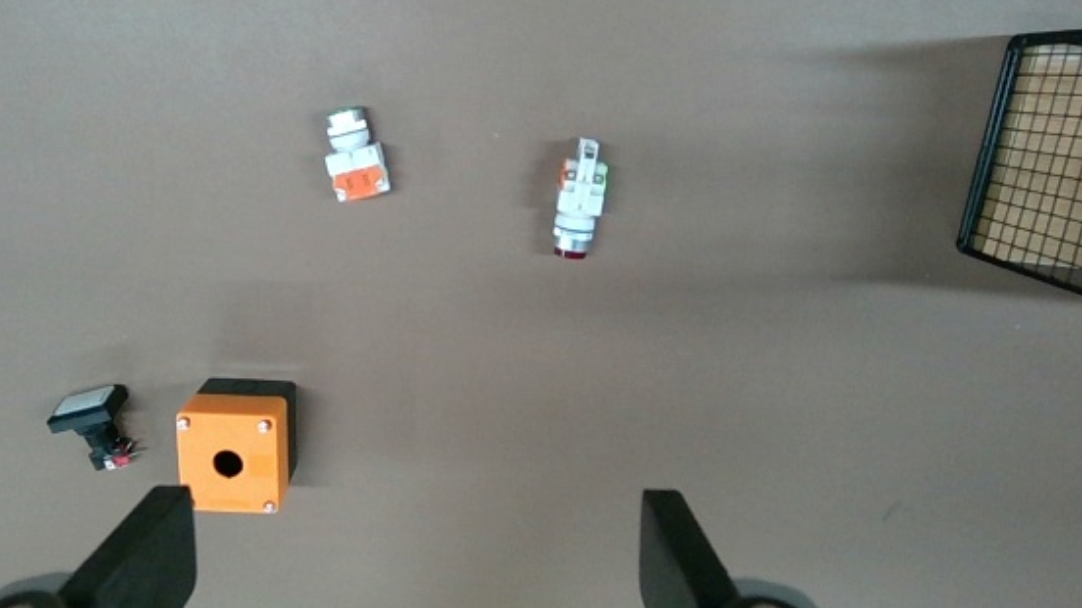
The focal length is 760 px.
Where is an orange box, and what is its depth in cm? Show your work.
Location: (238, 448)
Edge pixels: (235, 381), (235, 512)
Apparent size = 512 - 381 = 131 px
Real size: about 9.5 cm
Distance from the camera = focal length * real size / apparent size = 760 * 9.5 / 131 = 55.1 cm
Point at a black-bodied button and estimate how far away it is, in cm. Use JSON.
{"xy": [91, 422], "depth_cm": 56.6}
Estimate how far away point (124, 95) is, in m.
0.542
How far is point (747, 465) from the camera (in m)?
0.607
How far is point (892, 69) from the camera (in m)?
0.537
